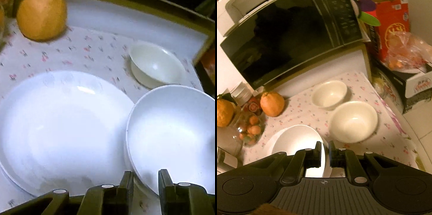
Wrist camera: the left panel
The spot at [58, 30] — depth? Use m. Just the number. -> 0.380
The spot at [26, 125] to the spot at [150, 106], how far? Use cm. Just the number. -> 15.1
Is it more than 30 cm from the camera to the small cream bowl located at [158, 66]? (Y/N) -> Y.
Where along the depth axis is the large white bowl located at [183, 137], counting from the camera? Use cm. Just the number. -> 21.0
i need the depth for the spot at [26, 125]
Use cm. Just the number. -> 25.4
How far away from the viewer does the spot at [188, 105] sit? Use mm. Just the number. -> 206
